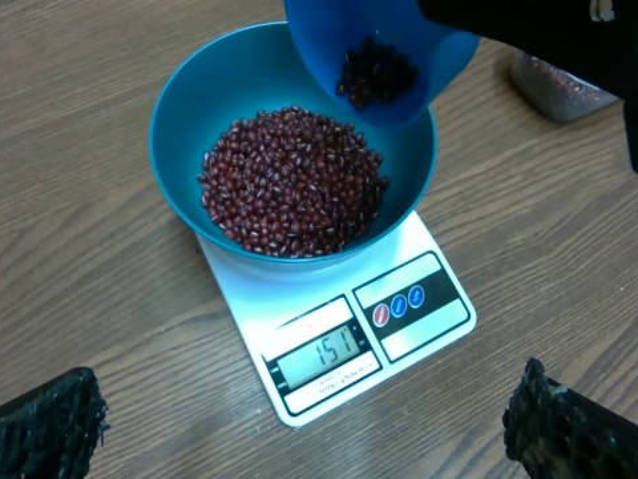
Please give distance of the surface at [560, 176] from the surface at [403, 242]. (in cm) A rough figure will do.
=> 16
Please give distance of the surface at [39, 172] from the surface at [461, 417]. (in cm) A rough figure will do.
=> 37
Please give distance of the surface at [245, 415] from the surface at [204, 157]. (in cm) A rough figure will do.
=> 18
Identify the one closer to the camera: the surface at [245, 415] or the surface at [560, 176].
=> surface at [245, 415]
What depth would a depth sensor at the camera report for the surface at [247, 76], in cm? A rough figure will do.
=> 30
Is the surface at [461, 417] at less than 20 cm from the camera? Yes or no?
=> No
